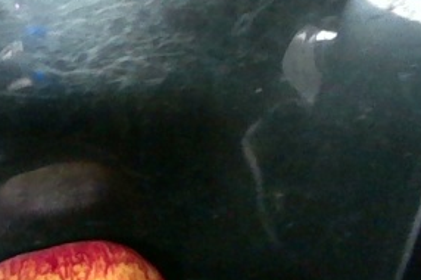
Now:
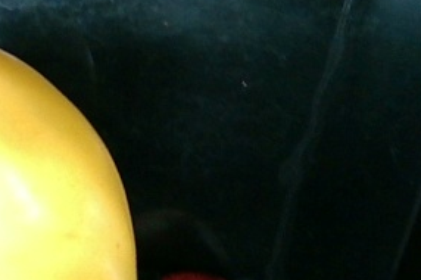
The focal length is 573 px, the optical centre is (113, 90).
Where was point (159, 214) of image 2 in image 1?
[43, 152]
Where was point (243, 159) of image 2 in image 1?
[175, 72]
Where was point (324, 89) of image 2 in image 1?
out of view
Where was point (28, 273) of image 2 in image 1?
out of view
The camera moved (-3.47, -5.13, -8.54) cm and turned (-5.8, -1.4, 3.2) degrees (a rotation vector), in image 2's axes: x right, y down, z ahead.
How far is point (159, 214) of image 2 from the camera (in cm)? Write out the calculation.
Match in image 1: (43, 152)
Lens distortion: small
Corrected for the turn = (43, 152) rotated by (5.8, 1.4, -3.2) degrees = (59, 97)
Parallax in y = 97 - 214 = -117 px
Pixels from centre = 97 - 90 = 7 px
Depth = (focal length * move down - pixels from centre * move ahead) / parallax = (573 * (-5.13) - 7 * (-8.54)) / (-117) = (-2939.49 - (-59.78)) / (-117) = -2879.71 / (-117) = 24.6 cm
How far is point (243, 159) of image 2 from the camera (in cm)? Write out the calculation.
Match in image 1: (175, 72)
Lens distortion: small
Corrected for the turn = (175, 72) rotated by (5.8, 1.4, -3.2) degrees = (187, 10)
Parallax in y = 10 - 159 = -149 px
Pixels from centre = 10 - 90 = -80 px
Depth = (focal length * move down - pixels from centre * move ahead) / parallax = (573 * (-5.13) - (-80) * (-8.54)) / (-149) = (-2939.49 - 683.2) / (-149) = -3622.69 / (-149) = 24.3 cm
